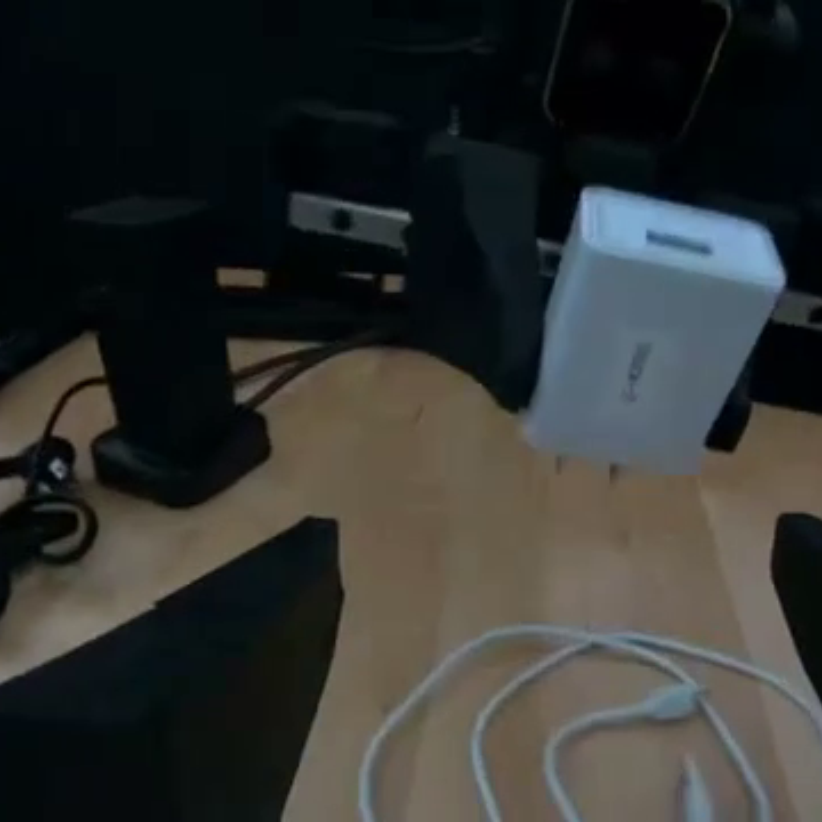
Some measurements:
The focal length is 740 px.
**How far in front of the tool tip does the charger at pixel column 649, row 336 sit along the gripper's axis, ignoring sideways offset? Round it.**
4 centimetres

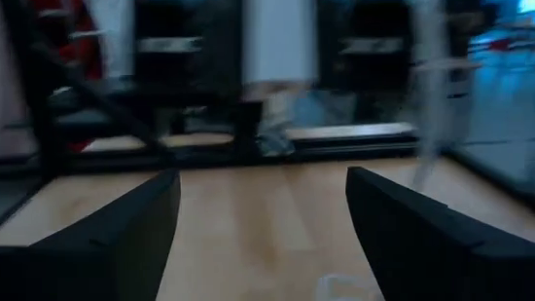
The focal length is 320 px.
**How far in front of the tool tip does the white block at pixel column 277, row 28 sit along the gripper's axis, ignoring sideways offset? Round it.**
5 centimetres

